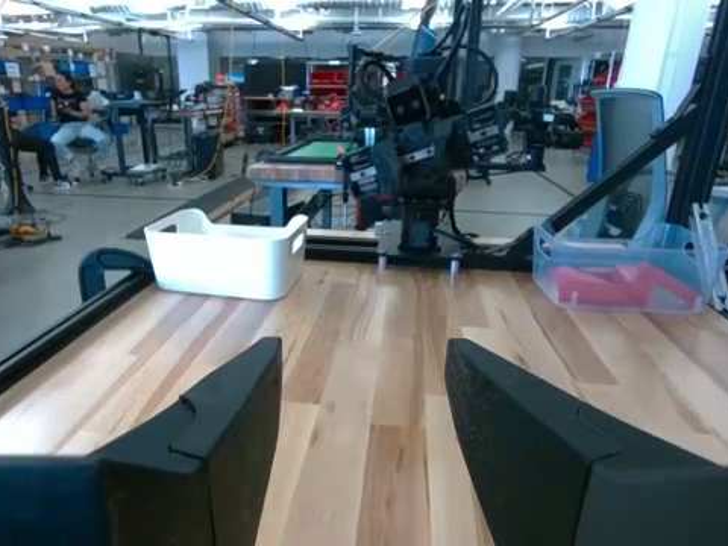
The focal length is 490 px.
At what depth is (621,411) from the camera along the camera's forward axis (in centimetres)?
41.8

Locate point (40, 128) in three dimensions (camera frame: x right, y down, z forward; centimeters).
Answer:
(-305.4, -136.8, 440.1)

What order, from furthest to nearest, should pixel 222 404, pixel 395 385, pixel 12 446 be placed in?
pixel 395 385, pixel 12 446, pixel 222 404

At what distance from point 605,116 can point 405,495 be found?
1855 millimetres

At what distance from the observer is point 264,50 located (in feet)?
15.254

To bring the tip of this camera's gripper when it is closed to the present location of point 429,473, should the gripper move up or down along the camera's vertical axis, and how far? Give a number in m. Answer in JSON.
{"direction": "down", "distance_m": 0.118}

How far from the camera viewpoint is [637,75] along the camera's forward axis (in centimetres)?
287.3

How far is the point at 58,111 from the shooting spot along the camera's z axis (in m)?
4.414

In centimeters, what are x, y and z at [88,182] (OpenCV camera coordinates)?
(-308.2, -101.0, 527.5)

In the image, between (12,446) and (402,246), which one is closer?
(12,446)

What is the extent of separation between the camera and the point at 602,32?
4.230m

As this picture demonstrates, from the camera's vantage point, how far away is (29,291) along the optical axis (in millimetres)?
2830

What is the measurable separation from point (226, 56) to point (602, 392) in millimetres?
5019

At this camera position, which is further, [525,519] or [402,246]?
[402,246]

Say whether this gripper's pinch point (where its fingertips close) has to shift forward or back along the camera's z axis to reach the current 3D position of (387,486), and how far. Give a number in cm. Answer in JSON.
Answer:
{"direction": "forward", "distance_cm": 21.6}

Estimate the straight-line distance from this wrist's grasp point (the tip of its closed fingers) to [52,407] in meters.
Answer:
0.388

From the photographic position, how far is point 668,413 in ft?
1.374

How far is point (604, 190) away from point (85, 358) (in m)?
0.675

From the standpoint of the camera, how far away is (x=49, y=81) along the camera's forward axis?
4309 millimetres

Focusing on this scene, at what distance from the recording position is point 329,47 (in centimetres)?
459.8

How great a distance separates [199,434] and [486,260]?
2.346ft

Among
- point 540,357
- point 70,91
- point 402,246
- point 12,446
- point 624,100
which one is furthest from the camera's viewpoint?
point 70,91

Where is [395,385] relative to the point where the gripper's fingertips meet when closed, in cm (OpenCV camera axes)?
(2.5, 8.1, 33.0)

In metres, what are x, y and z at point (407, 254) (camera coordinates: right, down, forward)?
(0.063, -0.028, 0.742)

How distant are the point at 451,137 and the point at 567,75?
437.7 centimetres

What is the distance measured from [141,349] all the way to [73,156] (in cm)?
518.3

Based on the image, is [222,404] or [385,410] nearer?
[222,404]
